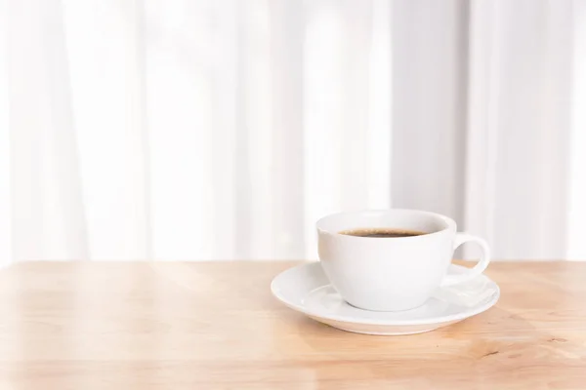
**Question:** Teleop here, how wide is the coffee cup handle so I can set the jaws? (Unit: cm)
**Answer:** 2.4

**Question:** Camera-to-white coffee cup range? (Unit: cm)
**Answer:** 68.3

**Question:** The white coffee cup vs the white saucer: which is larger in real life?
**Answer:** white saucer

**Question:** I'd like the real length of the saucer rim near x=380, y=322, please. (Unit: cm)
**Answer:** 13.7

